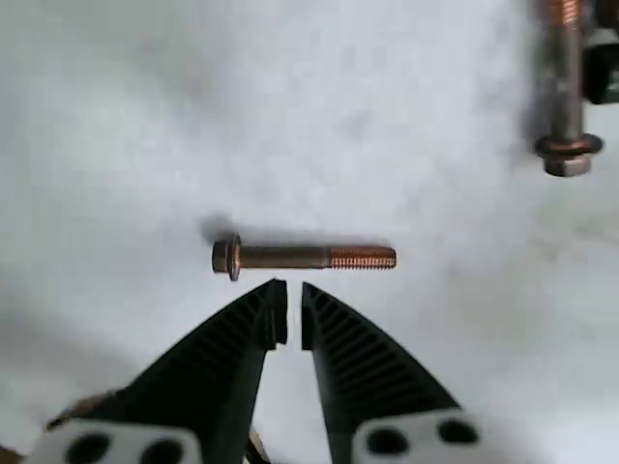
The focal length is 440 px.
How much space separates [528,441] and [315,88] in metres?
0.225

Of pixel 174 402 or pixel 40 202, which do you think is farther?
pixel 40 202

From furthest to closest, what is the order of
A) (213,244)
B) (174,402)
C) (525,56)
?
1. (213,244)
2. (525,56)
3. (174,402)

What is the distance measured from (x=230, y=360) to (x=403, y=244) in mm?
103

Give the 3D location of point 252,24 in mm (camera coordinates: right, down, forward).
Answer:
(-19, -70, 149)

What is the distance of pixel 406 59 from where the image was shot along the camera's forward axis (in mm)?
149

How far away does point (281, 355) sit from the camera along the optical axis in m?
0.223

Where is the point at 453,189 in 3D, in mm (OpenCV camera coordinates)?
(56, -16, 170)

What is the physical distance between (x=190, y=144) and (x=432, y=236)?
0.344 feet

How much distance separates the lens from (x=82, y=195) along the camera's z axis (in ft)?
0.605

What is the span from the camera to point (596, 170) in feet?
0.532

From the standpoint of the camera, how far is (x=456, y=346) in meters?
0.211

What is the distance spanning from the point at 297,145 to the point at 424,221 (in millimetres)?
60

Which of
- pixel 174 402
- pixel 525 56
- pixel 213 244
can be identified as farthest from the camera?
pixel 213 244

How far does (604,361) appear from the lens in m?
0.208

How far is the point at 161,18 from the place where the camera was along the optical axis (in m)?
0.151

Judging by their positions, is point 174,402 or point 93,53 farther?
point 93,53

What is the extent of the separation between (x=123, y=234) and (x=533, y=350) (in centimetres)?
19.6

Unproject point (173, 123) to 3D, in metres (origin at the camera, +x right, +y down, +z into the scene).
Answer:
(-0.052, -0.041, 0.168)

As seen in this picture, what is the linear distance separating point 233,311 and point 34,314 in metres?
0.157

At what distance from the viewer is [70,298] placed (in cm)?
21.2

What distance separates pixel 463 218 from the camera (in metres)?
0.176
